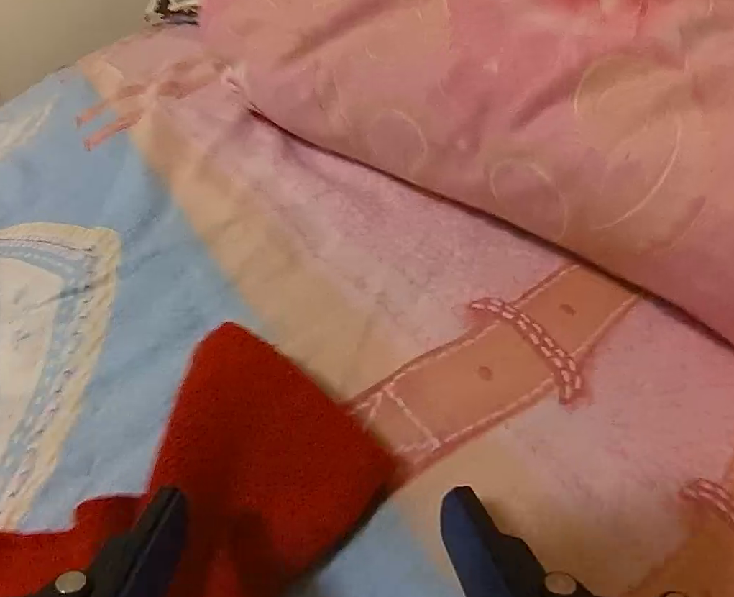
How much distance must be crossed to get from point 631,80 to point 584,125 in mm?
30

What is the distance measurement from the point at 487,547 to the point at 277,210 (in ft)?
0.76

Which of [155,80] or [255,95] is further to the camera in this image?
[155,80]

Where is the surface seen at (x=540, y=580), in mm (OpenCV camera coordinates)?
(36, 52, 69)

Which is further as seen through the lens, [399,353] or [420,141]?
[420,141]

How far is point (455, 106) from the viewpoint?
0.19 m

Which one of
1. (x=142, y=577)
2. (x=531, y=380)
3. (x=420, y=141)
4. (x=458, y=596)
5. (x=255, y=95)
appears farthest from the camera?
(x=255, y=95)

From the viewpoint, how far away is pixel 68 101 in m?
0.56

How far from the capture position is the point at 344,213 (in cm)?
26.2

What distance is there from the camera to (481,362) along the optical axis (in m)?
0.18

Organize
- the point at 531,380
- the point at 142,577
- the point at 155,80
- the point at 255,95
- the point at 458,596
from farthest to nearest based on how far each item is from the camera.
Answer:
1. the point at 155,80
2. the point at 255,95
3. the point at 531,380
4. the point at 458,596
5. the point at 142,577

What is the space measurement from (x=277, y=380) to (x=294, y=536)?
59 mm

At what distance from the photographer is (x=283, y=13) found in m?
0.24

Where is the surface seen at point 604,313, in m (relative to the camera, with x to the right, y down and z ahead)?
(0.112, 0.003, 0.188)

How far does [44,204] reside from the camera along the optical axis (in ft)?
1.11

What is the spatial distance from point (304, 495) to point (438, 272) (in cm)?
12.7

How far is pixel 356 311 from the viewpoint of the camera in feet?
0.69

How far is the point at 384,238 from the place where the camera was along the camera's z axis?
0.800 ft

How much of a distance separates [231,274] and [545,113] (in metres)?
0.18

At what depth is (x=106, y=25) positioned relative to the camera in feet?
4.59

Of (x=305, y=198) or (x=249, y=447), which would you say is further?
(x=305, y=198)

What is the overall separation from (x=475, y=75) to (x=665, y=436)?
16.5 cm

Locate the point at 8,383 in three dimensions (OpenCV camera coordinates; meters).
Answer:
(-0.222, 0.043, 0.206)
